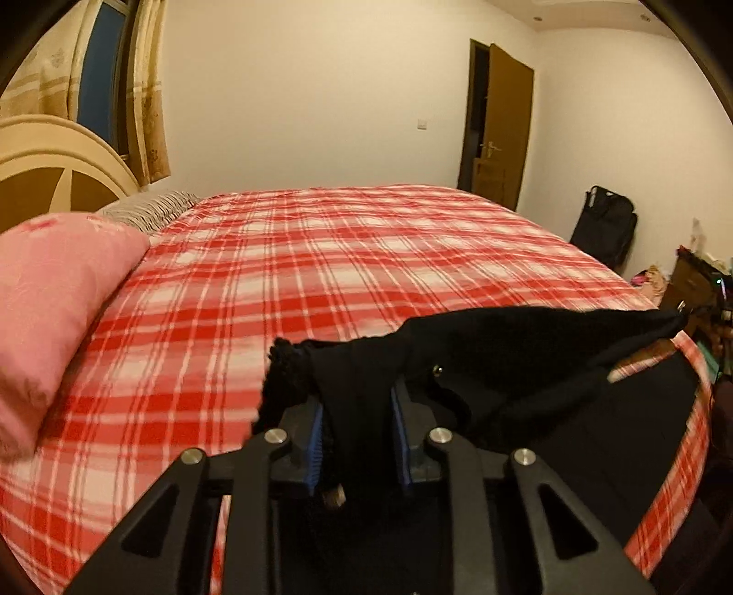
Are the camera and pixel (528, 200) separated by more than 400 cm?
no

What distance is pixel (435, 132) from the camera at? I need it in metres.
roughly 1.972 m

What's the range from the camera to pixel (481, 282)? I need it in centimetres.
roughly 51.2 cm

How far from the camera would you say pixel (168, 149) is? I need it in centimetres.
roughly 133.4 cm

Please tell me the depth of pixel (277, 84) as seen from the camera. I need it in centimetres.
roughly 139.0 cm

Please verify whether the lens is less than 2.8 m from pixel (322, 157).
yes

